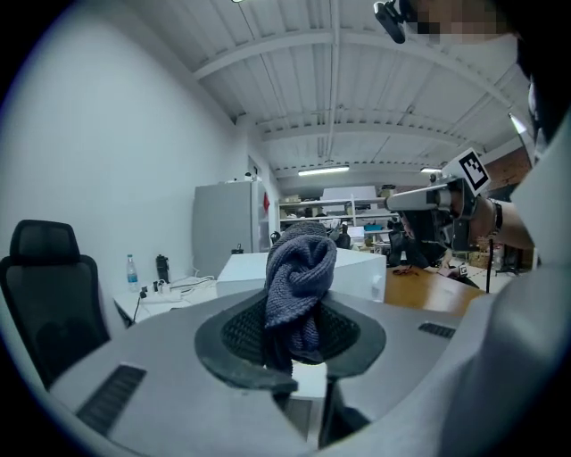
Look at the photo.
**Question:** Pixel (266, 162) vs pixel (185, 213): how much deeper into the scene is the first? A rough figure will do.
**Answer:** 1.4 metres

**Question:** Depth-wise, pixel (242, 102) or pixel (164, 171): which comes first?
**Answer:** pixel (164, 171)

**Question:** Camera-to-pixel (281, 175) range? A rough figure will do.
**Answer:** 3.7 metres

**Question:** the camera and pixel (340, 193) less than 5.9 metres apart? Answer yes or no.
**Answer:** yes

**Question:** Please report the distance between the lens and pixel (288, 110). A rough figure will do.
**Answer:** 1.7 metres

